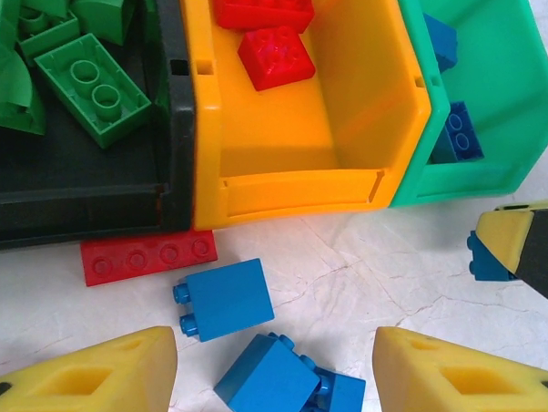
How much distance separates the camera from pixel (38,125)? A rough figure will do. 176 mm
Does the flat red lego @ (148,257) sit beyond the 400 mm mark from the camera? nope
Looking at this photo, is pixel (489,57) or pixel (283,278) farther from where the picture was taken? pixel (489,57)
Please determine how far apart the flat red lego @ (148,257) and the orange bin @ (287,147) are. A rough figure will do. 113 mm
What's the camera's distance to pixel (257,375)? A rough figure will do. 168 mm
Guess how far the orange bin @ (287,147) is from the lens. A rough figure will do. 237 mm
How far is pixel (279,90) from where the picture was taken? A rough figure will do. 246 mm
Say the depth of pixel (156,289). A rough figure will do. 190 mm
